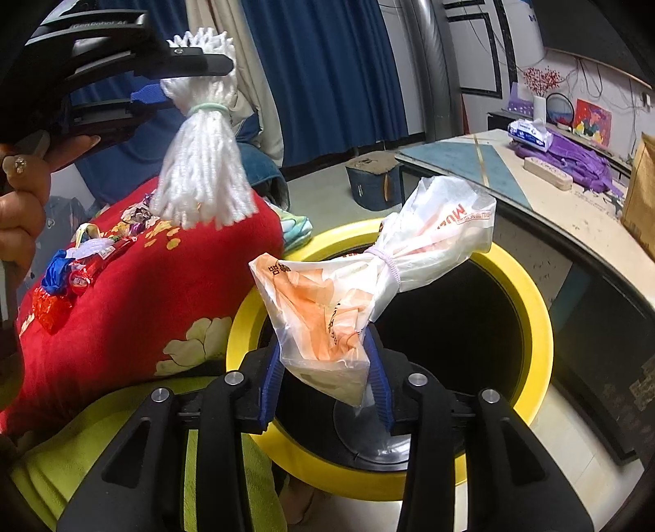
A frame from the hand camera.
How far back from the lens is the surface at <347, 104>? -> Somewhere near 1672 mm.
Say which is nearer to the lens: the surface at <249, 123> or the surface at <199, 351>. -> The surface at <199, 351> is the nearer one.
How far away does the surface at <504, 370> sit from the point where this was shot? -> About 168 mm from the camera.
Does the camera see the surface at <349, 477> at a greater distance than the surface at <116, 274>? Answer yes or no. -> No.
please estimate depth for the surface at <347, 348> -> 107 mm from the camera.
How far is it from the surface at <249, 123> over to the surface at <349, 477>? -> Roughly 1739 mm.
